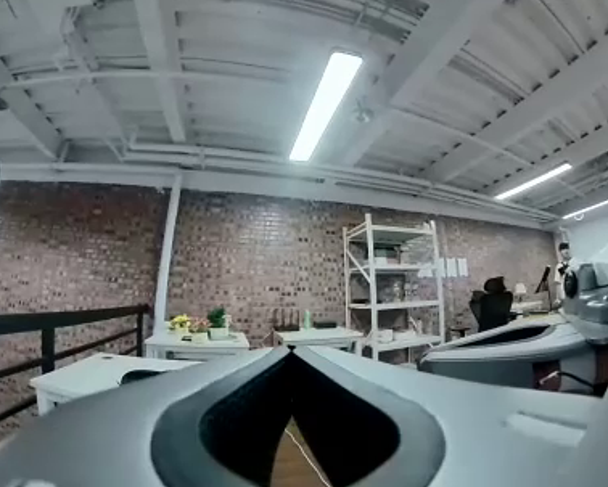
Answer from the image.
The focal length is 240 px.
Question: i need the depth for the surface at column 484, row 103
Options: 343 cm | 911 cm | 211 cm | 559 cm
Answer: 211 cm

Question: i need the depth for the surface at column 499, row 248
Options: 431 cm | 894 cm
Answer: 431 cm

Question: i need the depth for the surface at column 473, row 229
Options: 192 cm | 89 cm | 898 cm | 415 cm
Answer: 415 cm

Question: i need the depth for the surface at column 242, row 134
Options: 463 cm | 779 cm | 275 cm
Answer: 275 cm

Question: i need the depth for the surface at column 152, row 311
Options: 169 cm | 239 cm
Answer: 239 cm

